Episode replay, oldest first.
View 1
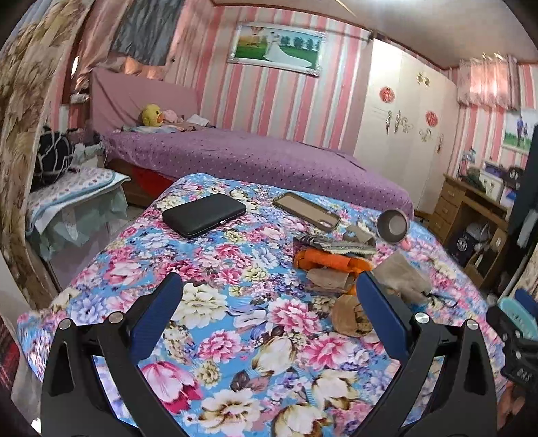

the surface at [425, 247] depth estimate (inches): 16.3
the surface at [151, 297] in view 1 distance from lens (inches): 3.1
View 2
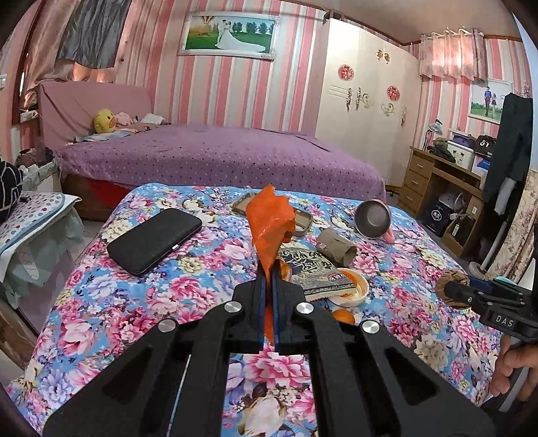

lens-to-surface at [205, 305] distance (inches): 8.3
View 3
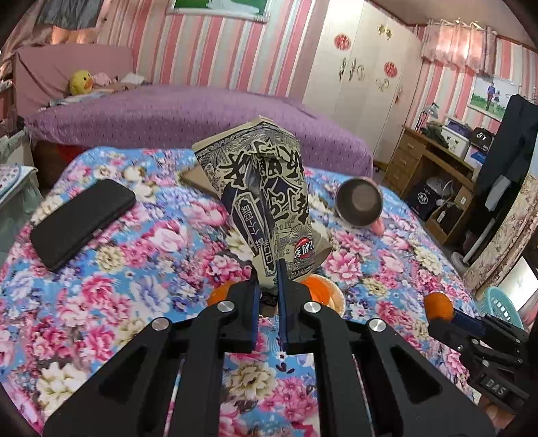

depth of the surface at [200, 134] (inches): 31.7
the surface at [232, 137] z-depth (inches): 4.7
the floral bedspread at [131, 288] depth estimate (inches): 6.0
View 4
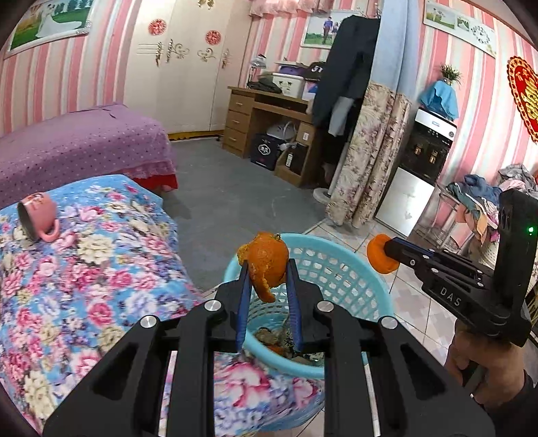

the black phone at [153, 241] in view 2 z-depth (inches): 10.5
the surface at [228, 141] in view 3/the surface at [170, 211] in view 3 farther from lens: surface at [170, 211] in view 3
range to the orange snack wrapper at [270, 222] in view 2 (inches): 4.4
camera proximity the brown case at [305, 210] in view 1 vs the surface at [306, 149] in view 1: brown case at [305, 210] in view 1
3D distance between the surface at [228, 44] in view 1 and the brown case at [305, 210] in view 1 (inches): 123.4
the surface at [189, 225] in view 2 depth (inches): 12.5
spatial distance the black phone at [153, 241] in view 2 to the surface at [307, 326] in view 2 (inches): 10.4
